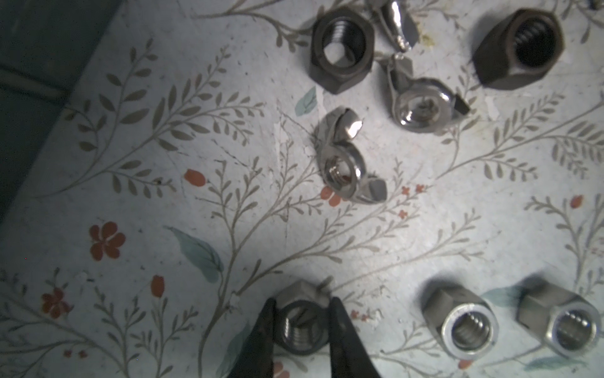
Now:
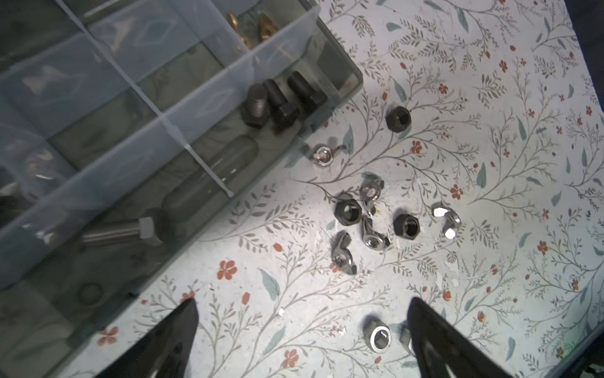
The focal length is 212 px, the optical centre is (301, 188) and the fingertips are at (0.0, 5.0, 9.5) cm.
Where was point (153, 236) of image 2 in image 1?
out of view
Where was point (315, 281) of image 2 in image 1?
[293, 231]
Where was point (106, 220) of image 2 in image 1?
out of view
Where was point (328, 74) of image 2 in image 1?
out of view
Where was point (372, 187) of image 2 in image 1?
out of view
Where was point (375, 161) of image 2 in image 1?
out of view
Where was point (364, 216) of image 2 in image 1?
[388, 56]
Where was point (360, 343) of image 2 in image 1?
[419, 336]
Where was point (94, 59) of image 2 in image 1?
out of view
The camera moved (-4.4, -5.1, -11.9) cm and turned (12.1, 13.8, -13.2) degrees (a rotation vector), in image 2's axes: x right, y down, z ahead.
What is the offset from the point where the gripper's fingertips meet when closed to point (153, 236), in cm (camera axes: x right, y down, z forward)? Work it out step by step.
Same point in image 1: out of view, so can't triangulate
Depth ≈ 15.0 cm
Right of the camera ≈ -10.5 cm
Down from the camera ≈ 3.2 cm
From the fingertips = (right, down, depth) − fingertips = (-10.5, 3.2, 15.0) − (0.0, 5.0, 9.5) = (-10.5, -1.8, 5.5) cm
Between the fingers? no
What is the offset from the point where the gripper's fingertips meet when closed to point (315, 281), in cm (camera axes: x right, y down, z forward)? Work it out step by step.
Same point in image 1: (293, 231)
Lens distortion: small
Without the rotation = (293, 231) rotated by (-12.1, -13.8, 13.2) degrees = (222, 274)
Shift in x = 222 − 315 = -93 px
Pixels from centre = 222 − 301 = -79 px
Depth = (focal length × move right − pixels from centre × move ahead) ÷ shift = (212 × (-4.4) − (-79) × (-11.9)) ÷ (-93) = (-932.8 − 940.1) ÷ (-93) = -1872.9 ÷ (-93) = 20.1 cm
Right of the camera ≈ 1.3 cm
Down from the camera ≈ 8.2 cm
From the fingertips = (right, down, depth) − fingertips = (1.3, 8.2, 20.1) − (0.0, 5.0, 9.5) = (1.3, 3.2, 10.6) cm
Between the fingers? no
